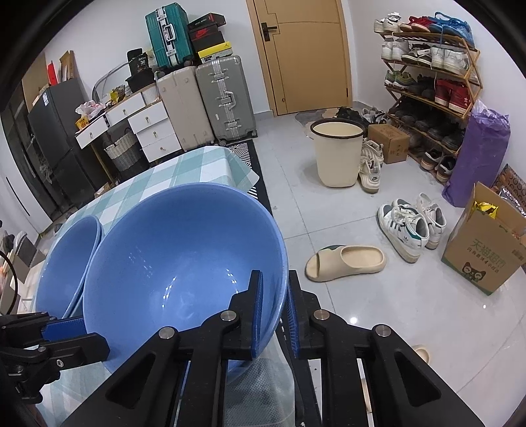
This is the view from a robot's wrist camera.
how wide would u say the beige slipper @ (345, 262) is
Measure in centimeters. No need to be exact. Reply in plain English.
10 cm, roughly.
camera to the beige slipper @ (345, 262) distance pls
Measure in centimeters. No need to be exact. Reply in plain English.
The camera is 61 cm from the beige slipper @ (345, 262).
